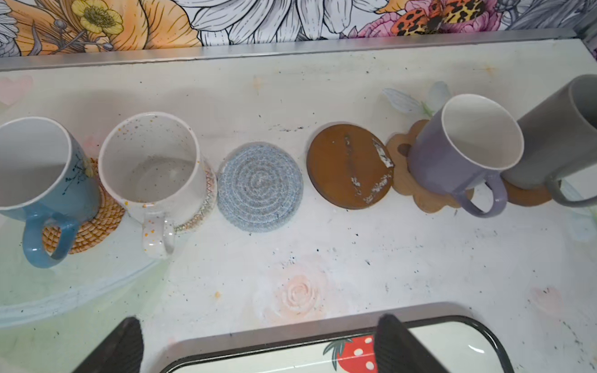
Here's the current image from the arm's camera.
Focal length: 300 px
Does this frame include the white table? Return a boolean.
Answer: true
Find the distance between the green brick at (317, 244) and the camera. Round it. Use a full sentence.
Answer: I can't spot any green brick.
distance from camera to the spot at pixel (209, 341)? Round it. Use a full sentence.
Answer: The spot at pixel (209, 341) appears at a camera distance of 0.31 m.
